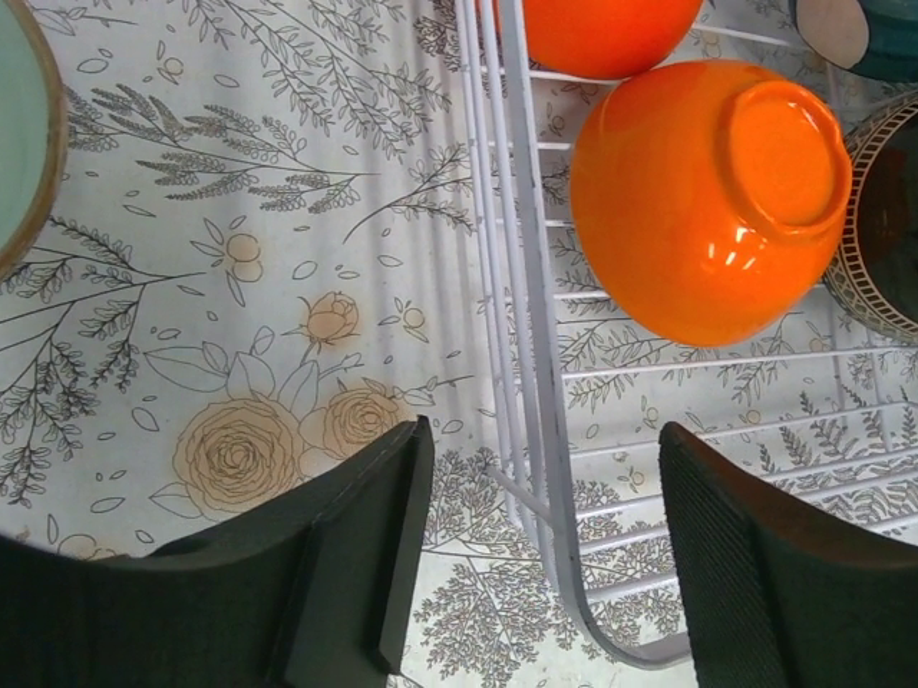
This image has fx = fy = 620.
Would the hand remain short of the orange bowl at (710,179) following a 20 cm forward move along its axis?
No.
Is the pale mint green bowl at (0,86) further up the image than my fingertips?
Yes.
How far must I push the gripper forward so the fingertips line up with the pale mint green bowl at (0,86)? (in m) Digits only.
0.071
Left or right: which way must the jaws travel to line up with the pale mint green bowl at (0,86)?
left
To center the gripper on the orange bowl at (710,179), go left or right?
right
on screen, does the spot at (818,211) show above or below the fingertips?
Above.
